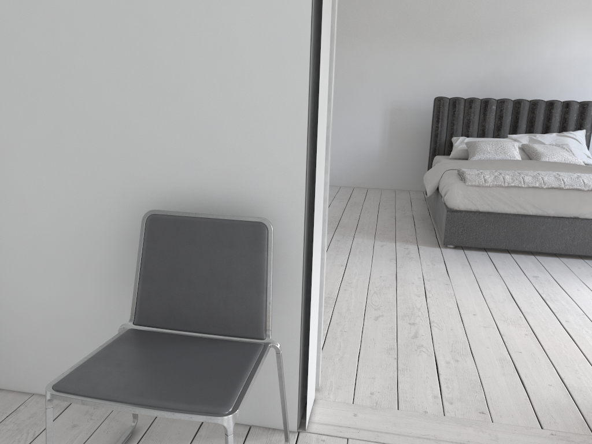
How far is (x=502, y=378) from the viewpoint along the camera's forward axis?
220cm

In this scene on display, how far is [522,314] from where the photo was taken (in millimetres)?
2890

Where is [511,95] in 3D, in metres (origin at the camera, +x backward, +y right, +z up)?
(-6.02, 2.53, 1.47)

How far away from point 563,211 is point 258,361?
3184 mm

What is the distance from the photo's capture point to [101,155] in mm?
1704

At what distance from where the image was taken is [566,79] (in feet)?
19.3

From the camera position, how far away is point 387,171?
649 centimetres

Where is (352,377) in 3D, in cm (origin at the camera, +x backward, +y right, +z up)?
(-217, 24, -67)

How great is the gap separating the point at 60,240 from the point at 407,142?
16.9 ft

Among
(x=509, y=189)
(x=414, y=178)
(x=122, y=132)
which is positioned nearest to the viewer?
(x=122, y=132)

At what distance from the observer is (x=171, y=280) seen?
1579 mm

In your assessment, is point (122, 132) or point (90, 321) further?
point (90, 321)

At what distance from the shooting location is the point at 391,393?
2.06 meters

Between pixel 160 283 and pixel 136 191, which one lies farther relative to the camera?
pixel 136 191

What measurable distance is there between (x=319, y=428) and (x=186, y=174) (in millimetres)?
1008

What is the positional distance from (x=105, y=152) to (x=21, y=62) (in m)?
0.40

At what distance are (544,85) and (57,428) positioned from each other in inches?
236

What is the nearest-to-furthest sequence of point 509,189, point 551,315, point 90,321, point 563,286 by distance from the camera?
point 90,321 < point 551,315 < point 563,286 < point 509,189

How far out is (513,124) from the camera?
18.5 ft

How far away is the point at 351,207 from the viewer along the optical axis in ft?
17.8

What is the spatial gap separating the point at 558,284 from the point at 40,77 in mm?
3180

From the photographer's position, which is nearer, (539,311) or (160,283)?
(160,283)

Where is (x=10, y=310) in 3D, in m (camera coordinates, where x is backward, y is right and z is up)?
(-1.92, -1.07, -0.34)
